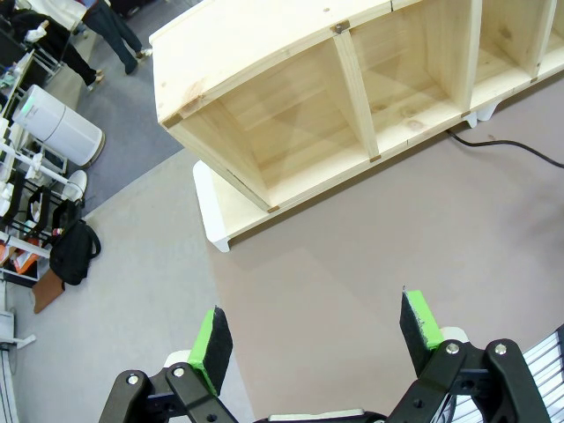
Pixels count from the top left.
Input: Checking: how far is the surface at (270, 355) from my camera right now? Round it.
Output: 20 inches
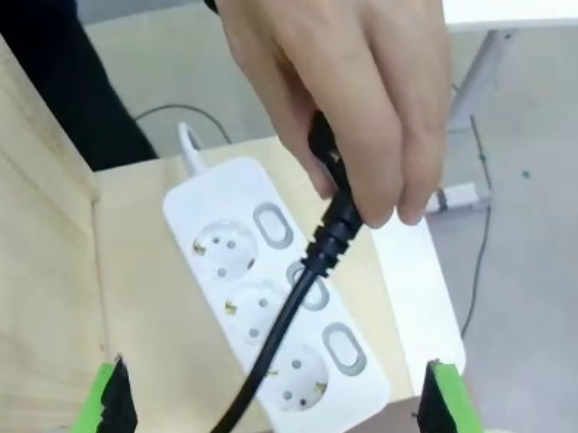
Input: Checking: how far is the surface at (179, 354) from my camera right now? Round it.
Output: 13 inches
